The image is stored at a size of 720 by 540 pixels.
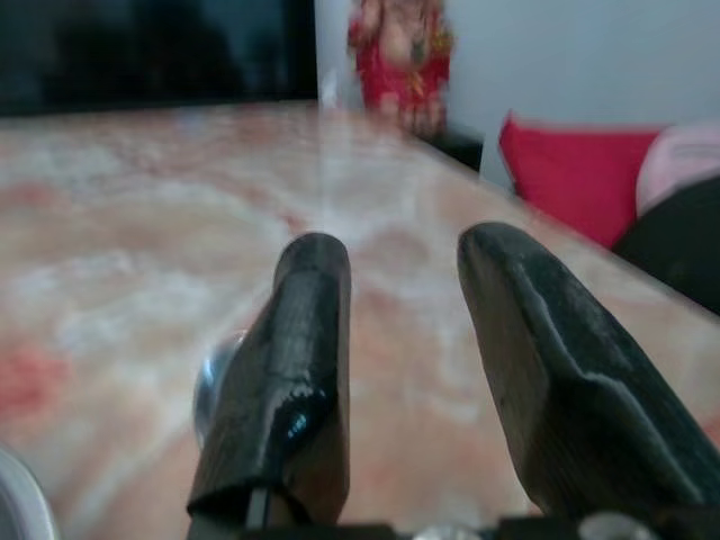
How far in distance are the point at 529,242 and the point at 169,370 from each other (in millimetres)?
178

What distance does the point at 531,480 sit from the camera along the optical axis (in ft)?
0.242

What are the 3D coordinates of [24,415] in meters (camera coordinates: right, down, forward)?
(-0.135, 0.062, 0.184)

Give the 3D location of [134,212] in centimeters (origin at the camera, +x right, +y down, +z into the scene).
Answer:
(-18.1, -4.0, 36.6)

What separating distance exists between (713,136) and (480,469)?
87.3 centimetres

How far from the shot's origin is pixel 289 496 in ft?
0.206

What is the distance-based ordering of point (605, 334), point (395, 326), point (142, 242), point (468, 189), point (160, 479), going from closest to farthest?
point (605, 334), point (160, 479), point (395, 326), point (142, 242), point (468, 189)

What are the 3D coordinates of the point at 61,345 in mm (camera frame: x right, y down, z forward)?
(-145, 41, 221)

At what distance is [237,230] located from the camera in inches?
13.39

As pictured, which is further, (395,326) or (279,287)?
(395,326)

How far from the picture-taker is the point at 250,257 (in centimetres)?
30.3

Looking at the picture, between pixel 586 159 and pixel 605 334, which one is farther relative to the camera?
pixel 586 159

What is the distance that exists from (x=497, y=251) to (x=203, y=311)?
7.92 inches

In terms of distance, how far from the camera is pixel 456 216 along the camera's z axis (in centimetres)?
37.1

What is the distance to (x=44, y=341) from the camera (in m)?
0.224

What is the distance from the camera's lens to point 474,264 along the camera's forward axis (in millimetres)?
94

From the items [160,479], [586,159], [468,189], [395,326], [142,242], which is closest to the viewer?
[160,479]

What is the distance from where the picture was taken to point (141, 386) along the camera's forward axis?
0.198 m

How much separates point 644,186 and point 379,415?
0.790m

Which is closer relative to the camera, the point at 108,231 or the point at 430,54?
the point at 108,231

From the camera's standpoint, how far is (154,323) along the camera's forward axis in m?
0.237

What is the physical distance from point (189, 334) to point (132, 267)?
0.090 m

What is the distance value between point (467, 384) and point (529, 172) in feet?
2.336
